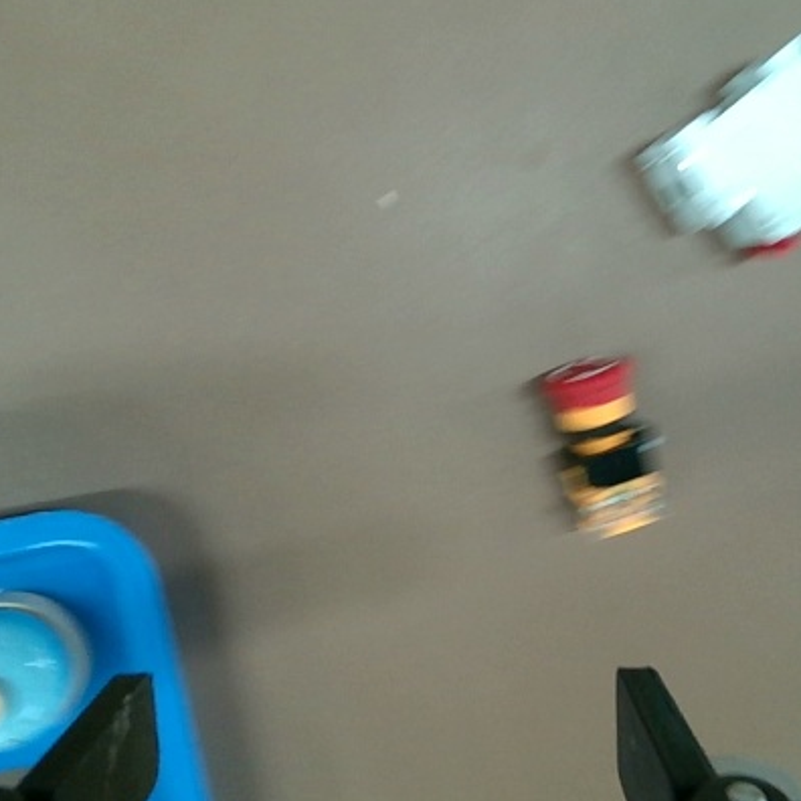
Query: side-to-side offset of the small orange-and-red push button at <603, 446> from fingertips
Report lengths in centimetres. Positive means left.
Result: -8.7
Query: How far to go forward till I'm level with the small orange-and-red push button at <603, 446>? Report lengths in centimetres.
Result: 19.0
Query: Which direction, up or down in its own view, must the hand go to point right at the small orange-and-red push button at <603, 446>?
Result: up
